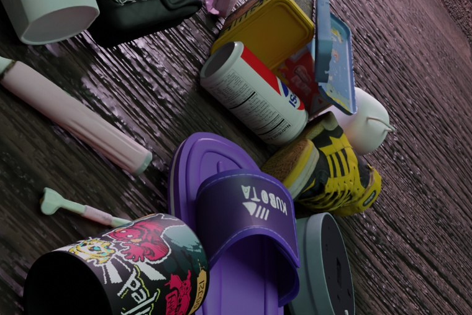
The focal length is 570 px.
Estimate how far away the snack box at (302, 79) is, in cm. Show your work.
Edge pixels: (292, 55), (329, 106)
Actual size ≈ 8.9 cm
Apparent size = sqrt((329 - 292)^2 + (106 - 55)^2) = 63 px
Distance = focal length * actual size / apparent size = 570 * 8.9 / 63 = 80.5 cm
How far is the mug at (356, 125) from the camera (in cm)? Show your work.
Edge pixels: (331, 106), (374, 150)
Actual size ≈ 9.3 cm
Apparent size = sqrt((374 - 331)^2 + (150 - 106)^2) = 62 px
Distance = focal length * actual size / apparent size = 570 * 9.3 / 62 = 85.5 cm
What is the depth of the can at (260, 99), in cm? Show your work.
Edge pixels: (211, 54), (296, 136)
Actual size ≈ 14.5 cm
Apparent size = sqrt((296 - 211)^2 + (136 - 54)^2) = 118 px
Distance = focal length * actual size / apparent size = 570 * 14.5 / 118 = 70.0 cm
